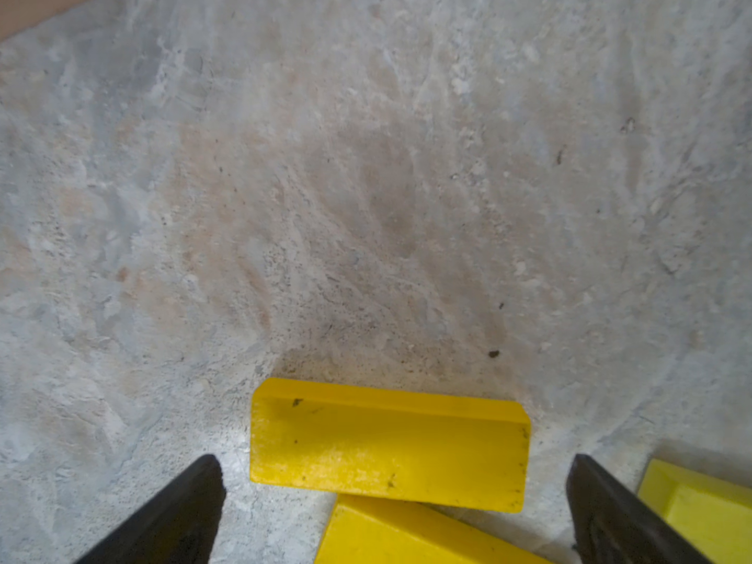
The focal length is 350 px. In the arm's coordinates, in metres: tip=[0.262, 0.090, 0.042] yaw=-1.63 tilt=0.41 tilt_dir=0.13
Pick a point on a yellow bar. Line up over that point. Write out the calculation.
Yellow bar: pixel (378, 530)
Going straight down, the gripper lands at: (396, 431)
Error right in the image ~ -0.006 m
Error up in the image ~ -0.032 m
Image right, in the arm's axes = (cos(yaw), sin(yaw)) = (cos(-1.63), sin(-1.63)) = (-0.059, -0.998)
Image up, in the arm's axes = (-sin(yaw), cos(yaw)) = (0.998, -0.059)
Move = error right * image right + error up * image up = -0.006 * (-0.059, -0.998) + (-0.032) * (0.998, -0.059) = (-0.032, 0.008) m
Target = tip + move = (0.262, 0.090) + (-0.032, 0.008) = (0.230, 0.098) m
Distance to move = sqrt((-0.032)**2 + 0.008**2) = 0.033 m
Already lined up (within 0.02 m)? 0.033 >= 0.02, so no
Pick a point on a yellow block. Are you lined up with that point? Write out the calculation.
Yellow block: pixel (441, 449)
Going straight down, the gripper lands at: (396, 431)
Error right in the image ~ 0.014 m
Error up in the image ~ -0.005 m
Image right, in the arm's axes = (cos(yaw), sin(yaw)) = (cos(-1.63), sin(-1.63)) = (-0.059, -0.998)
Image up, in the arm's axes = (-sin(yaw), cos(yaw)) = (0.998, -0.059)
Move = error right * image right + error up * image up = 0.014 * (-0.059, -0.998) + (-0.005) * (0.998, -0.059) = (-0.006, -0.014) m
Target = tip + move = (0.262, 0.090) + (-0.006, -0.014) = (0.256, 0.076) m
Distance to move = sqrt((-0.006)**2 + (-0.014)**2) = 0.015 m
Lined up (within 0.02 m)? 0.015 < 0.02, so yes
